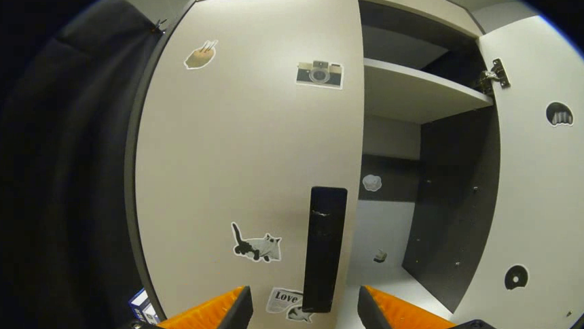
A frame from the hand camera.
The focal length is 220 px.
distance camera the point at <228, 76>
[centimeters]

21.3 centimeters.

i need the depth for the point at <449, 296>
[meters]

0.259 meters.

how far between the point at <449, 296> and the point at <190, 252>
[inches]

18.1 inches.

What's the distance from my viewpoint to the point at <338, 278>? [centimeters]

17.3 centimeters.

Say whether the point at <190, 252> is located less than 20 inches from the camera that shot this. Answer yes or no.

Yes.

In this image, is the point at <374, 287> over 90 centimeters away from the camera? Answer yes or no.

No.

